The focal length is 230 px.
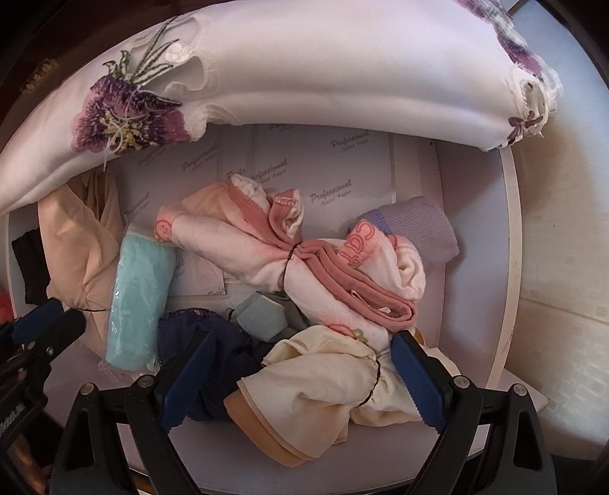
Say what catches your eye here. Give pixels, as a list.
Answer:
- lacy garment [179, 330]
- wrapped packet [139, 297]
- ribbed roll [419, 229]
- folded white cloth [343, 76]

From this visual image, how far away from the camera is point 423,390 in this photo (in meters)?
0.073
